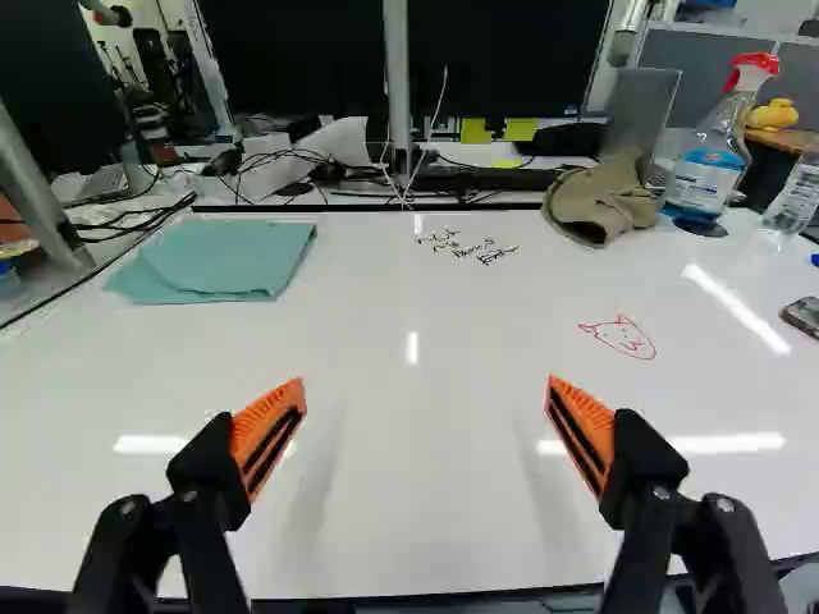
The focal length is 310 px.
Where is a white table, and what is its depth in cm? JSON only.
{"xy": [422, 512], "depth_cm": 21.0}
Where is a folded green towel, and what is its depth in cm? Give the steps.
Pixel: (218, 260)
Endpoints: (128, 261), (302, 261)
Apparent size = 302 - 128 = 174 px
Real size: about 26.5 cm
Distance = focal length * real size / apparent size = 310 * 26.5 / 174 = 47.2 cm
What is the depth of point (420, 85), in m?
0.63
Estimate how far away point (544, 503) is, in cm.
21.5
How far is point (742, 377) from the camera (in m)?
0.30
